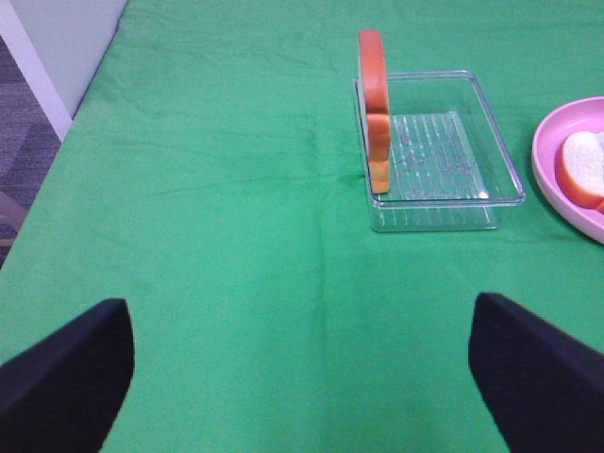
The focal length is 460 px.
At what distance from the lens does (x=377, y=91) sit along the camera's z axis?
39.3cm

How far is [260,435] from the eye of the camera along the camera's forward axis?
1.098 ft

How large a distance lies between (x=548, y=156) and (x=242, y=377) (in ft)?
1.222

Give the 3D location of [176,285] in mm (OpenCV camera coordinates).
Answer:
(-109, 71, 415)

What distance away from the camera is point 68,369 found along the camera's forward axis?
9.1cm

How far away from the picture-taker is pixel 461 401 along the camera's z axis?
0.344 metres

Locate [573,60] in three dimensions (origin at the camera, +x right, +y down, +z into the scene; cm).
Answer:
(35.4, -18.8, 60.9)

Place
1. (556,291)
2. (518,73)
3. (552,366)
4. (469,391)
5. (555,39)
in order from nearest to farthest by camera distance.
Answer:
(552,366) → (469,391) → (556,291) → (518,73) → (555,39)

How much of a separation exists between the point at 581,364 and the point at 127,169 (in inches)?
19.47

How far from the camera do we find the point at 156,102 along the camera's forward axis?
587mm

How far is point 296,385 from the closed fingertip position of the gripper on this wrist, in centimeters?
25.7

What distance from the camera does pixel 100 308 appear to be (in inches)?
4.35

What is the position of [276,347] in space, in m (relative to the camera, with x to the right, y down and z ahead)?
(-0.019, 0.114, 0.375)

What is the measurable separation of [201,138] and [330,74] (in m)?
0.196

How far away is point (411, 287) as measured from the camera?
40.5 centimetres

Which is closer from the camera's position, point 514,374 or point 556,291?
point 514,374

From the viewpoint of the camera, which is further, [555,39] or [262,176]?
[555,39]

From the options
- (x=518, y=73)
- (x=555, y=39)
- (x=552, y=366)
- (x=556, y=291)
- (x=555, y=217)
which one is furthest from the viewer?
(x=555, y=39)

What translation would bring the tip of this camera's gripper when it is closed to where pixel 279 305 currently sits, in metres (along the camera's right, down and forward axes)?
(-0.017, 0.054, 0.278)

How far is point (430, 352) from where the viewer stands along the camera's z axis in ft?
1.206

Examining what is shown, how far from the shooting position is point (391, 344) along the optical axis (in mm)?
373

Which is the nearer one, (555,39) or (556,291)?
(556,291)

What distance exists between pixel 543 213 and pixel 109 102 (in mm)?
511

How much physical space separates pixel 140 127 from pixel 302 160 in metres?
0.203

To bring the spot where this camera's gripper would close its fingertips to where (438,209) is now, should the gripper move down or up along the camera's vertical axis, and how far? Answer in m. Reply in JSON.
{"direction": "up", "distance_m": 0.029}

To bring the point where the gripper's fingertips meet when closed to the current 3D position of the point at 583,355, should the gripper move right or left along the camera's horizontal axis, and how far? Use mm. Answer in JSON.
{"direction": "right", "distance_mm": 52}

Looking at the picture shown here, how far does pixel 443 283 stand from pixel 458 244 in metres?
0.046
